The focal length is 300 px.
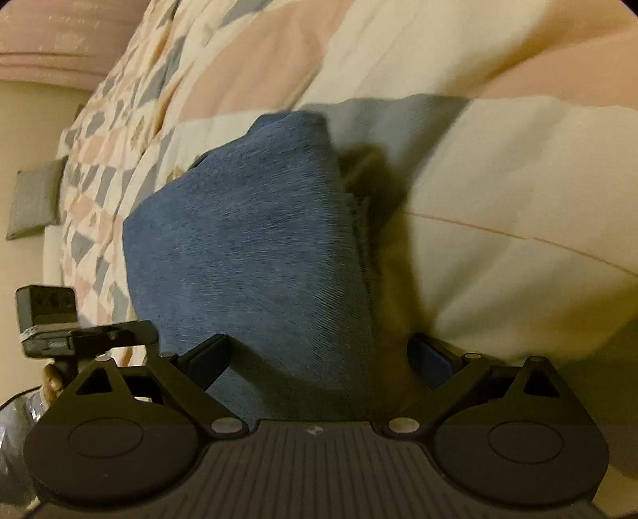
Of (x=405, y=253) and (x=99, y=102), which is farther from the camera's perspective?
(x=99, y=102)

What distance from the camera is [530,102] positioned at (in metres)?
0.074

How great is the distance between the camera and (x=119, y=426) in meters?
0.048

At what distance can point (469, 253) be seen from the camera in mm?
91

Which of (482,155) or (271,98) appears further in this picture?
(271,98)

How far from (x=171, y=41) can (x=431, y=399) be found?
52.7 centimetres

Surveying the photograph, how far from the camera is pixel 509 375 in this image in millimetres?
71

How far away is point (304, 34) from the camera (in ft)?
0.489

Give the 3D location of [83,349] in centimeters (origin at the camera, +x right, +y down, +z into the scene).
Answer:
(-18.3, 6.1, 17.6)

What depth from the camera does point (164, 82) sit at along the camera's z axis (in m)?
0.312

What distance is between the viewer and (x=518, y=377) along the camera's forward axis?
0.067 m

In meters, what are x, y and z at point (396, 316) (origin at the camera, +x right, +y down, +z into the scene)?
(0.033, 0.019, 0.122)

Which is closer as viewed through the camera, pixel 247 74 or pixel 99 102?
pixel 247 74

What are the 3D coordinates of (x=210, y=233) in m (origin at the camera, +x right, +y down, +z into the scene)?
(-0.050, -0.018, 0.134)

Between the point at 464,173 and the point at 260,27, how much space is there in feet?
0.665

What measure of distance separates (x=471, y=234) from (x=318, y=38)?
0.147 m

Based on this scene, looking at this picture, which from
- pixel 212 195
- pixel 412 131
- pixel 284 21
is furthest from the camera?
pixel 284 21

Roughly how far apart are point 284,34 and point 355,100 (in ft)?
0.337

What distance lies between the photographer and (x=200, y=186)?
0.135 m

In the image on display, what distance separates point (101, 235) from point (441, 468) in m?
0.742

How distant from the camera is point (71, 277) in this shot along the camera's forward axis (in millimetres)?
705

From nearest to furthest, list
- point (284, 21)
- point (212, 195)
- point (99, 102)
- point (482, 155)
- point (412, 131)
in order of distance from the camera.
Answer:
point (482, 155), point (412, 131), point (212, 195), point (284, 21), point (99, 102)

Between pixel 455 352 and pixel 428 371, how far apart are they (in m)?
0.014
